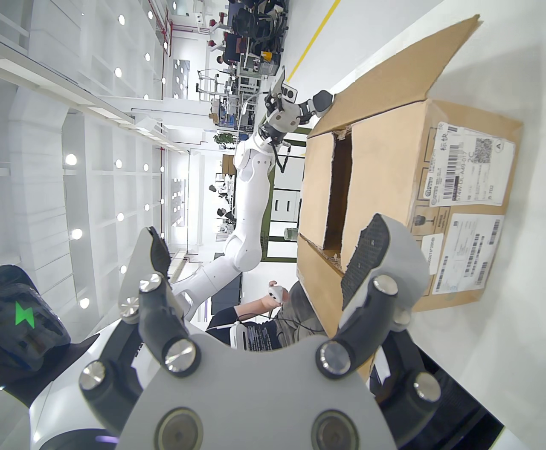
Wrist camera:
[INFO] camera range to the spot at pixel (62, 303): 375 centimetres
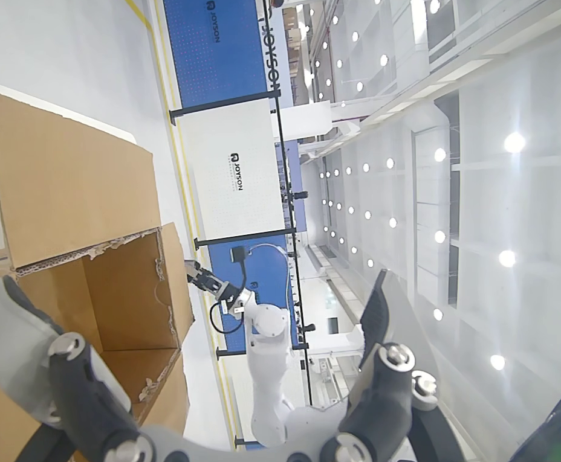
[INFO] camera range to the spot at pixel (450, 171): 512 centimetres
